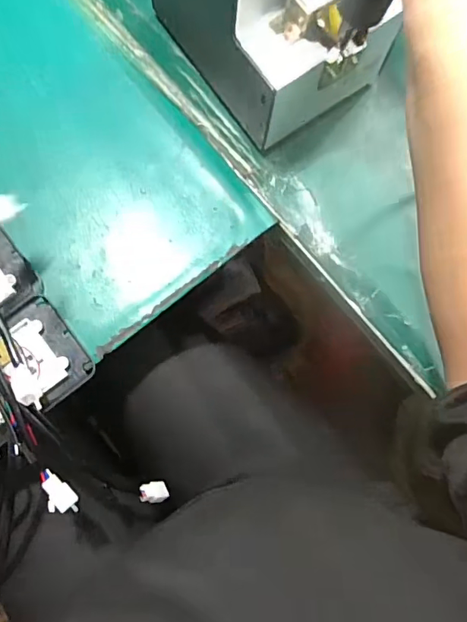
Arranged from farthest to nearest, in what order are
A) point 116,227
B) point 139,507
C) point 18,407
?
point 139,507, point 116,227, point 18,407

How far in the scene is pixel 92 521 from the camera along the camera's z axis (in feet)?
1.466

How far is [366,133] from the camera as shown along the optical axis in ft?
1.520

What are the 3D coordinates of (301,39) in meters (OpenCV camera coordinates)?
(0.045, -0.198, 0.392)

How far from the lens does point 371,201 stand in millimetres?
444

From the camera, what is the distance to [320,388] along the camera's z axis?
1065 mm

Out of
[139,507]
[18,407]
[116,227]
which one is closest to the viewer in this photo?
[18,407]

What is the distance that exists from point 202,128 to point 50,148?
14.3 centimetres

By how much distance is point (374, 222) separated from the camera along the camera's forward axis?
0.439m

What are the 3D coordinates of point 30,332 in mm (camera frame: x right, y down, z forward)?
(-176, 19, 387)

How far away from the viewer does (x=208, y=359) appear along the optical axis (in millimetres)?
487

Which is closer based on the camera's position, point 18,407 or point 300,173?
point 18,407

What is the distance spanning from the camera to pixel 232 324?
106.7 centimetres

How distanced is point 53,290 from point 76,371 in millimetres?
76

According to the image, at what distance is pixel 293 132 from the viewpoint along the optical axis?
458mm

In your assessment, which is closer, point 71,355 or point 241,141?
point 71,355

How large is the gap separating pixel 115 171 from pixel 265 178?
0.135 m

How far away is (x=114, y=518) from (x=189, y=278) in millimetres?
261

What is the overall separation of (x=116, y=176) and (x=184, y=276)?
0.114 meters

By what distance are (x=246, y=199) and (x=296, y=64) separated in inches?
4.07

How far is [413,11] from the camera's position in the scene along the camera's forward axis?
0.293 m

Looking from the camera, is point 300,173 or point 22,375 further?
point 300,173

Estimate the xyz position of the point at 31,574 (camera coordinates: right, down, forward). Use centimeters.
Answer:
(-19.6, 25.5, 40.7)
